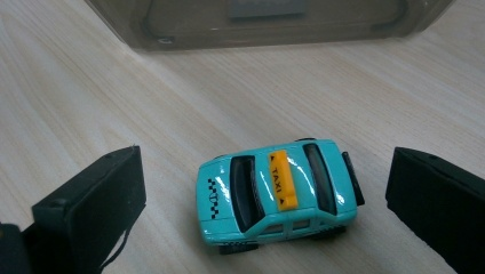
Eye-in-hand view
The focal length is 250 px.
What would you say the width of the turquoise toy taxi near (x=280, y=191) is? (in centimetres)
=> About 3.8 cm
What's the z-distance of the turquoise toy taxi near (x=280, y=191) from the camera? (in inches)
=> About 3.7 in
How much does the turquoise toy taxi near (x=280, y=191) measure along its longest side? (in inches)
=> About 2.6 in
